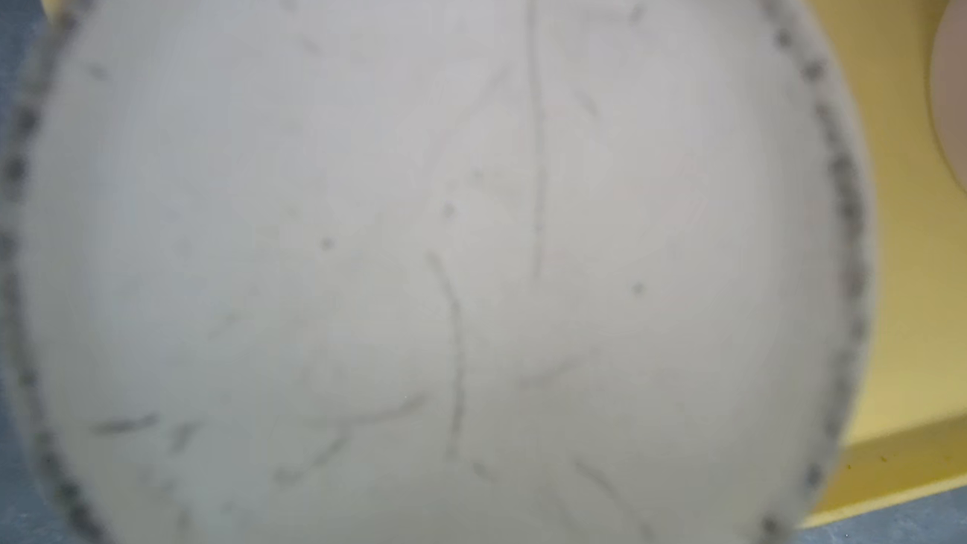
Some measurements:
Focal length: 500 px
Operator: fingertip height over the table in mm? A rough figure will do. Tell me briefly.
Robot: To bring its tips level with the table, the hand must descend 44 mm.
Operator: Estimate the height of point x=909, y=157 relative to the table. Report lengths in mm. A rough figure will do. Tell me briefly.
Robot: Relative to the table, the height of point x=909, y=157 is 0 mm.
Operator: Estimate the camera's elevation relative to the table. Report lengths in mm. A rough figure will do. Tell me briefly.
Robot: The lens's height over the table is 135 mm.
